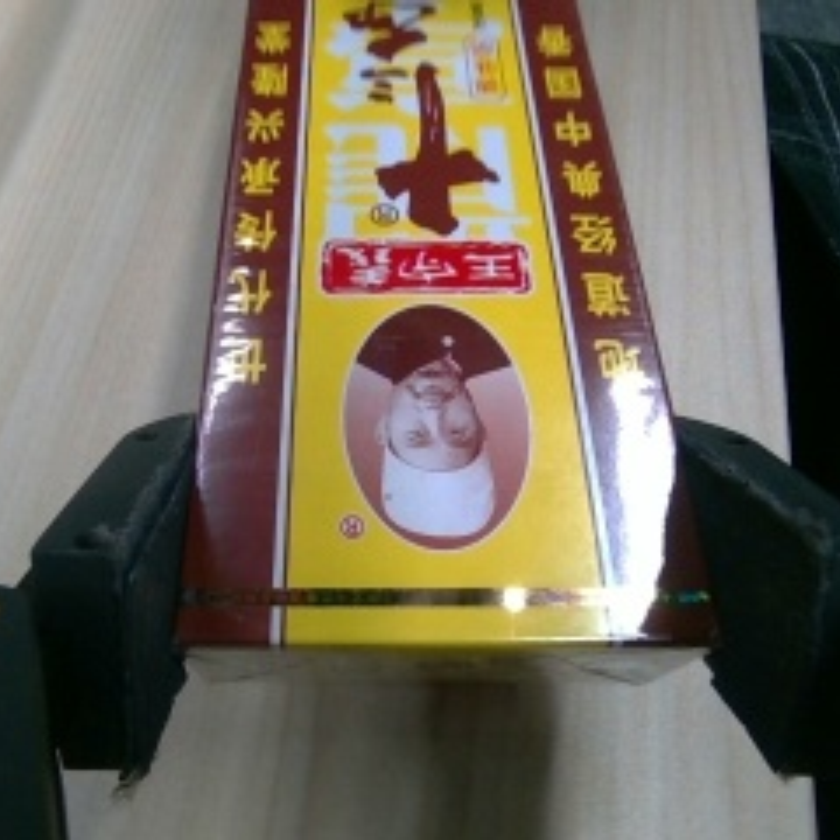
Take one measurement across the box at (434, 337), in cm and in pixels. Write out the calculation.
Real size ≈ 5.2 cm
Edges: (210, 336), (651, 339)
Apparent size = √((651 − 210)² + (339 − 336)²) = 441 px
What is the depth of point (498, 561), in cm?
7.7
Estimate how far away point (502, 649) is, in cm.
7.4
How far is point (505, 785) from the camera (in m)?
0.120
